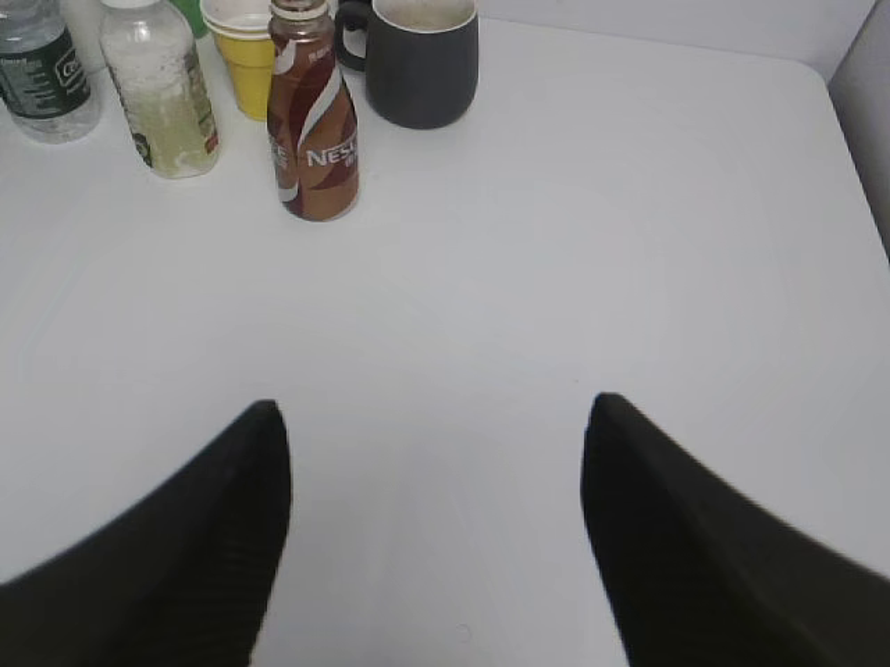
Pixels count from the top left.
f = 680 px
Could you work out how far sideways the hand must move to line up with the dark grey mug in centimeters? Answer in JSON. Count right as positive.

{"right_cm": -0.8}

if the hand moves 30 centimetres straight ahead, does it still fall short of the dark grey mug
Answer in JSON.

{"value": true}

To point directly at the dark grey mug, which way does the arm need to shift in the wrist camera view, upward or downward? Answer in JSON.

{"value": "up"}

